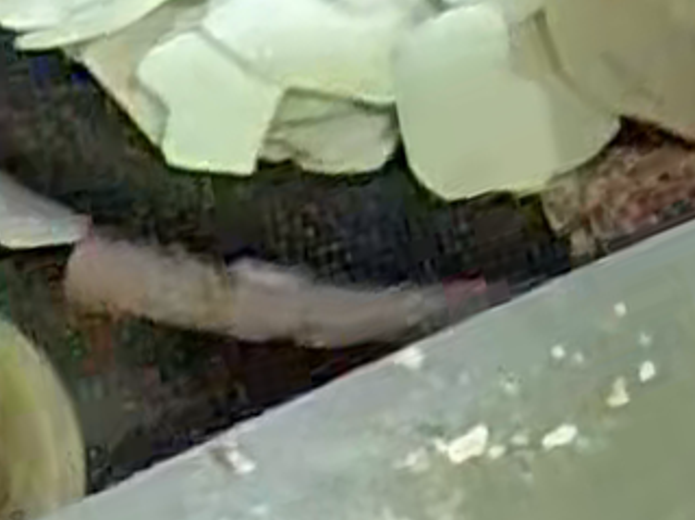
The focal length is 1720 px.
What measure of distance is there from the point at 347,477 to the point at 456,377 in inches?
2.52

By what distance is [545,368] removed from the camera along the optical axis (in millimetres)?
636

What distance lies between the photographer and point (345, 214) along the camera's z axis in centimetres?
113.6

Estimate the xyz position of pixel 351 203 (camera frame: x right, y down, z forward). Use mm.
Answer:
(3, -37, 1134)

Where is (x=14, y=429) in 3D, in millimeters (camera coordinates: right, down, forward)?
(-217, 111, 1117)

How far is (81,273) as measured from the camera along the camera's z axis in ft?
3.777

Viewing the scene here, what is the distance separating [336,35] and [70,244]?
0.740 ft

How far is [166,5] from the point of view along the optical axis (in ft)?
3.834

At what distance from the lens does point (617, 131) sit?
1.163m

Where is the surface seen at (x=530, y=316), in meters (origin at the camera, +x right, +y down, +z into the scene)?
(0.070, 0.022, 0.663)

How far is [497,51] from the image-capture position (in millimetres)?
1124

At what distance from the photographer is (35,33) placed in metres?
1.207

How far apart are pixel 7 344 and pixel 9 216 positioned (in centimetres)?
10.5

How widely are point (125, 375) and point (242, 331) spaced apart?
8.9 centimetres

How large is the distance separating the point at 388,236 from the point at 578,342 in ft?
1.634

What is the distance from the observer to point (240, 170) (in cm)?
112.8

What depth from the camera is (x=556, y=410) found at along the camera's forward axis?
619 mm
